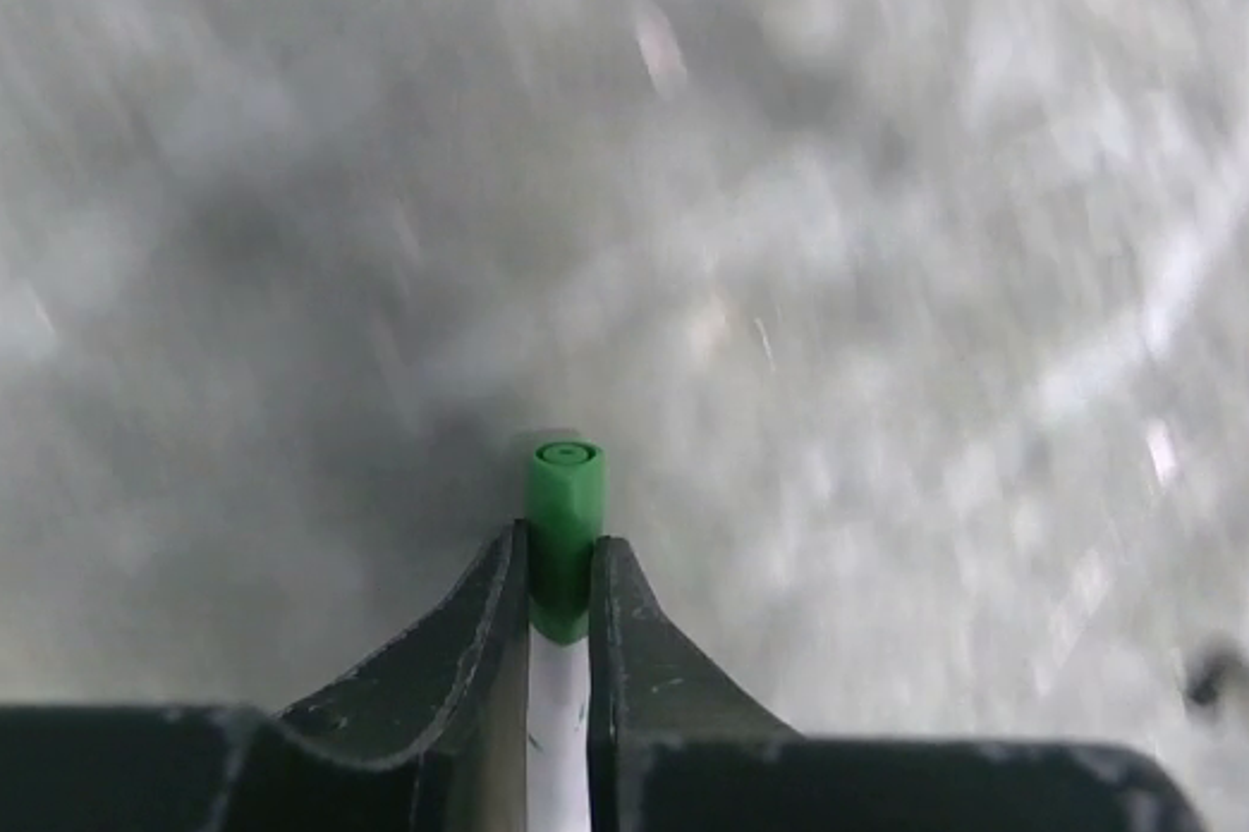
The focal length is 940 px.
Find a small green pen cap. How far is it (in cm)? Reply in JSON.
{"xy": [565, 491], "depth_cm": 13.6}
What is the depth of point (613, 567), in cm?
12.5
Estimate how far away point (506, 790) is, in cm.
10.9
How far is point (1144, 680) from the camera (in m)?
0.276
